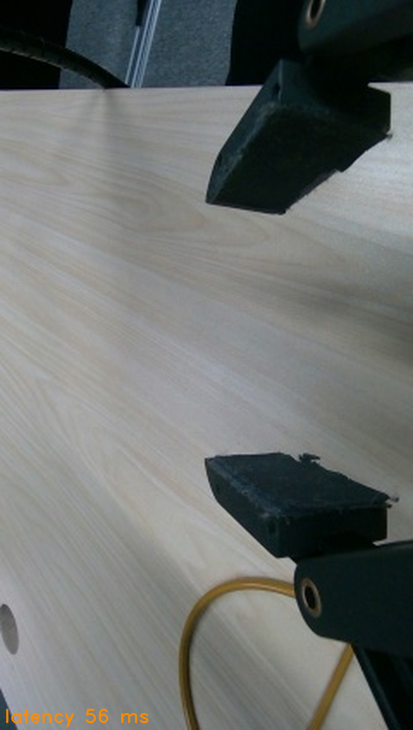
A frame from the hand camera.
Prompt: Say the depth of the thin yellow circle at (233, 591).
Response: The thin yellow circle at (233, 591) is at a depth of 203 millimeters.

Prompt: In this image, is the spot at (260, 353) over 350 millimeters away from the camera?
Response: no

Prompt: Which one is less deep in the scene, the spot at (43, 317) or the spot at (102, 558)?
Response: Of the spot at (43, 317) and the spot at (102, 558), nearest the camera position is the spot at (102, 558).

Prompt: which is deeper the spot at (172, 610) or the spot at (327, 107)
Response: Comparing how far the spot at (172, 610) and the spot at (327, 107) are from the camera, the farther is the spot at (172, 610).

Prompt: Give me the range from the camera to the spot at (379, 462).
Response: The range from the camera to the spot at (379, 462) is 154 millimeters.

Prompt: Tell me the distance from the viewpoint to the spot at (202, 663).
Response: Seen from the camera, the spot at (202, 663) lies at a depth of 219 millimeters.

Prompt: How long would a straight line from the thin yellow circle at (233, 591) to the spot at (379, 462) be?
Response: From the thin yellow circle at (233, 591) to the spot at (379, 462) it is 112 millimeters.

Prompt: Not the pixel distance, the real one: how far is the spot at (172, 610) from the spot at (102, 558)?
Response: Between the spot at (172, 610) and the spot at (102, 558), the distance is 74 millimeters.

